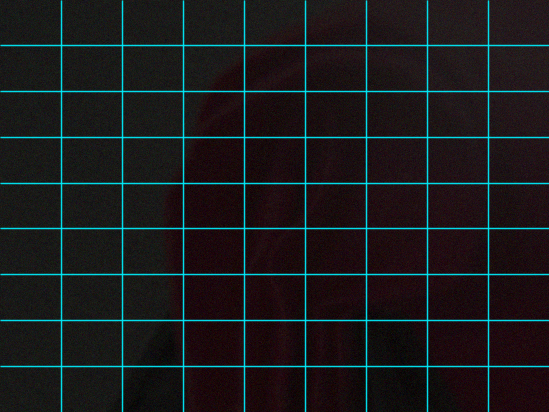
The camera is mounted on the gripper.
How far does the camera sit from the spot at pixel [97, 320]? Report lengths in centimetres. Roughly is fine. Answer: 21 cm
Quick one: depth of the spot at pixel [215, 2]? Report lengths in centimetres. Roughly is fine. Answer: 24 cm
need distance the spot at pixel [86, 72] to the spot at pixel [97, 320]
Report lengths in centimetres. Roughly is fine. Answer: 10 cm
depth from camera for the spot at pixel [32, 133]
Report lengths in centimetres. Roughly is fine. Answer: 27 cm
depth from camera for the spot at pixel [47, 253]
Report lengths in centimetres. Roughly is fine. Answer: 24 cm
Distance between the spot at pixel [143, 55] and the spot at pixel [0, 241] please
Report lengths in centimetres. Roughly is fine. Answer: 9 cm
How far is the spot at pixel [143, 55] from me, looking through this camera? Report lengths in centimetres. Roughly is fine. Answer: 25 cm
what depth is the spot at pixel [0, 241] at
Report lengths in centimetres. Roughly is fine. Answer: 26 cm
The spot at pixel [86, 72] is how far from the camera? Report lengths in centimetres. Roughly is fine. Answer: 26 cm
